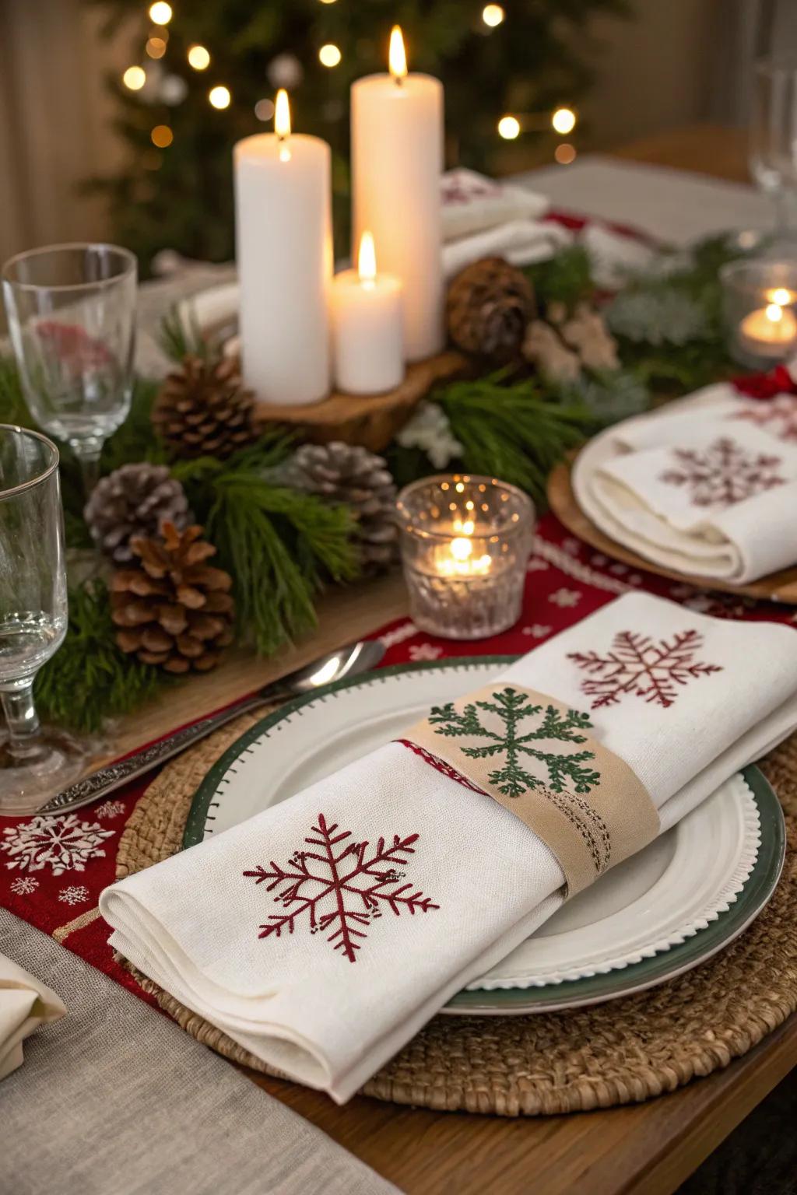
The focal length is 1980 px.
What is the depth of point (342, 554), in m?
1.111
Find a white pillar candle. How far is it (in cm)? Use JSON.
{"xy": [402, 190], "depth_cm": 123.7}
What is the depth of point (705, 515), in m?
1.149
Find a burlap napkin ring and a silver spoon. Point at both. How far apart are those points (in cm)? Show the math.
Burlap napkin ring: at (544, 775), depth ≈ 89.0 cm
Silver spoon: at (210, 723), depth ≈ 99.8 cm
Offset in the image plane ≈ 16.1 cm
Depth offset = 99.8 - 89.0 = 10.8 cm
Distance = √(offset in the image plane² + depth offset²) = √(16.1² + 10.8²) = 19.4 cm
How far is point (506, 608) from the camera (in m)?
1.098
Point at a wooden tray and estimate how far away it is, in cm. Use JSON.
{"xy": [366, 409], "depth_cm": 120.2}
